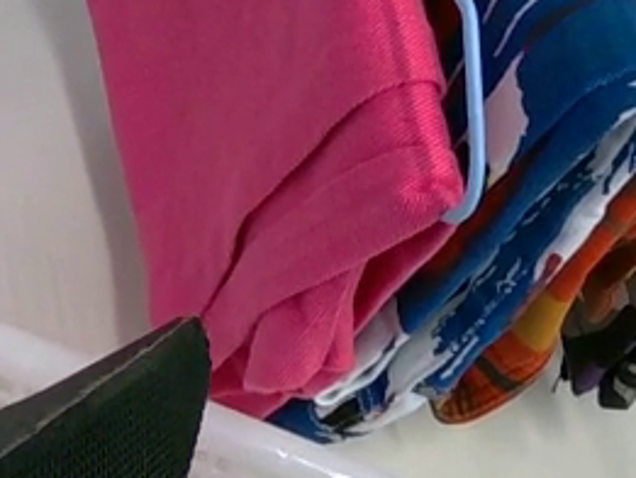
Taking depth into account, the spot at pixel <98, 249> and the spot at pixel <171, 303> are 11.8 cm apart.
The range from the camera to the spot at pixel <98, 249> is 51.3 cm.
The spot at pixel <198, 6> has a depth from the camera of 37.0 cm.
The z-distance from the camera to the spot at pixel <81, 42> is 58.2 cm.
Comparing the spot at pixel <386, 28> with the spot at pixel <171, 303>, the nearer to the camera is the spot at pixel <386, 28>.
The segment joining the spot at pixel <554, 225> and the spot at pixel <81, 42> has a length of 37.7 cm.
